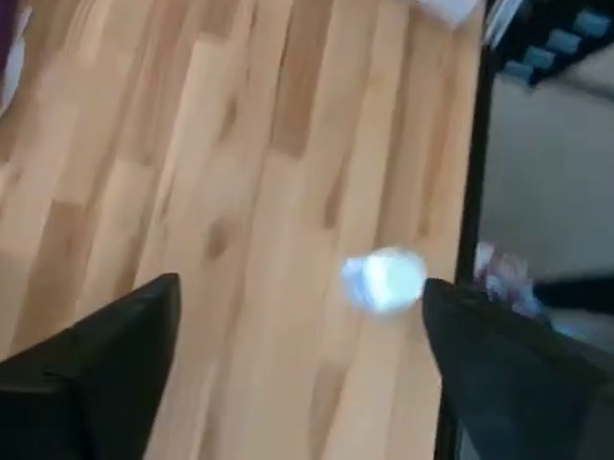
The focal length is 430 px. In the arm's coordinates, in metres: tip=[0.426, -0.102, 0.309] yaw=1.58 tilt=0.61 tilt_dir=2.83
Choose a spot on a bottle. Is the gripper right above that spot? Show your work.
Bottle: pixel (386, 277)
Going straight down, the gripper lands at: (212, 317)
Error right in the picture ≈ 0.135 m
Error up in the picture ≈ 0.032 m
Picture right, in the arm's axes = (cos(yaw), sin(yaw)) = (cos(1.58), sin(1.58)) = (-0.009, 1.000)
Picture up, in the arm's axes = (-sin(yaw), cos(yaw)) = (-1.000, -0.009)
Move = error right · picture right + error up · picture up = 0.135 · (-0.009, 1.000) + 0.032 · (-1.000, -0.009) = (-0.033, 0.135) m
Goal = tip + move = (0.426, -0.102) + (-0.033, 0.135) = (0.393, 0.033) m
Length of the move = √((-0.033)² + 0.135²) = 0.139 m
Lined up (within 0.02 m)? 0.139 ≥ 0.02, so no
